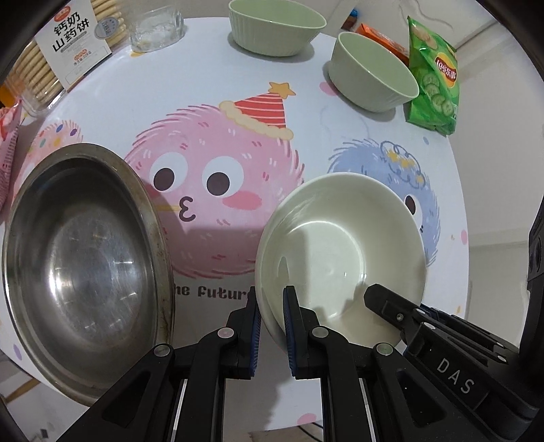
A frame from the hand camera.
The cartoon-print table near (340, 113) and the glossy cream bowl near (340, 238) are 14.4 centimetres apart.
Looking at the cartoon-print table near (340, 113) and the pink fuzzy cartoon creature near (218, 190), what sits nearer the lens is the pink fuzzy cartoon creature.
Taking depth into account, the pink fuzzy cartoon creature near (218, 190) and the spot at (201, 264) are 5.7 centimetres apart.
A straight line from the spot at (178, 156) to the spot at (196, 253) would be 8.1 centimetres long.
